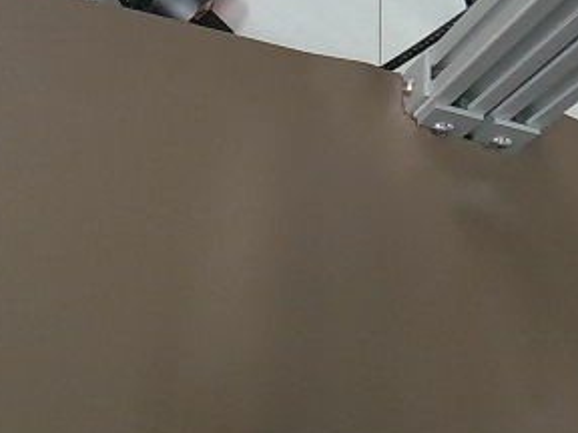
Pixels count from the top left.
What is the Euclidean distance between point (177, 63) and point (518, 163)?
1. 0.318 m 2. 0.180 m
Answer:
2. 0.180 m
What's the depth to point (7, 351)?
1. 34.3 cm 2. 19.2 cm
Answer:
1. 34.3 cm
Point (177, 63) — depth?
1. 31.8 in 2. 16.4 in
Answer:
2. 16.4 in
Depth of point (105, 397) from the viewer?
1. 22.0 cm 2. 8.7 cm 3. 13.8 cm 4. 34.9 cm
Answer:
4. 34.9 cm
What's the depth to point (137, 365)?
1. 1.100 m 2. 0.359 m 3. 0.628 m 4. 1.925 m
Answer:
2. 0.359 m
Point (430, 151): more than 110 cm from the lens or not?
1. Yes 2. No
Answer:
2. No
